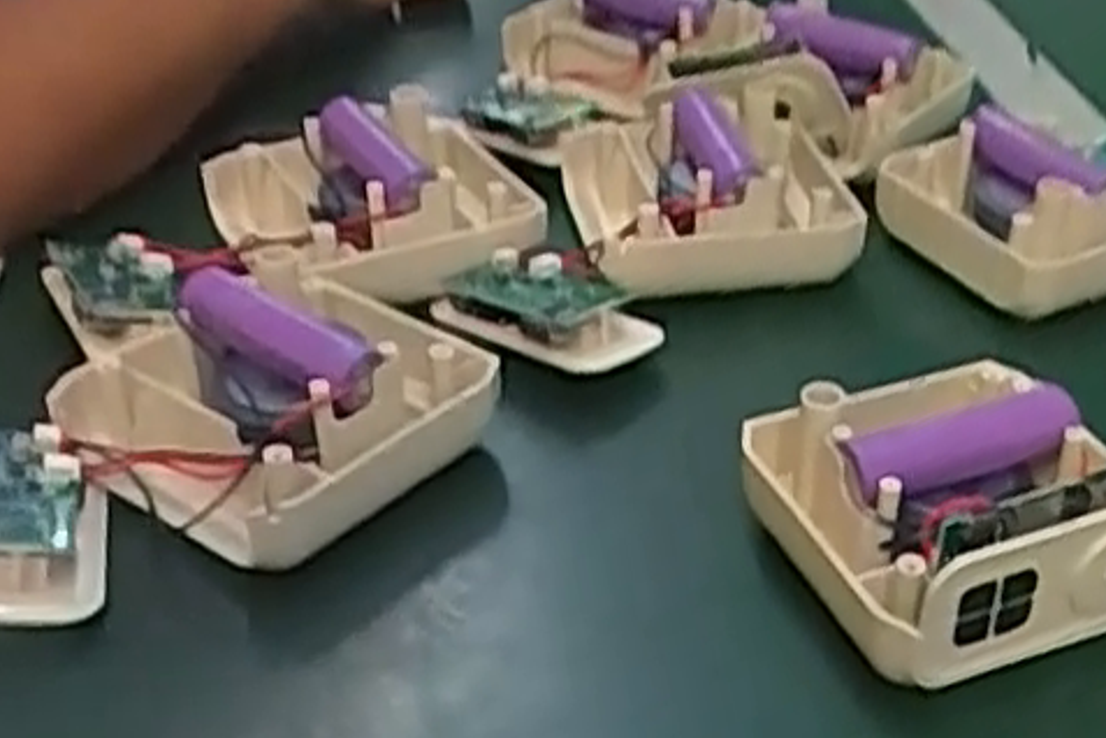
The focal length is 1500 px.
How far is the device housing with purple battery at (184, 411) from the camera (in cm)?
41.9
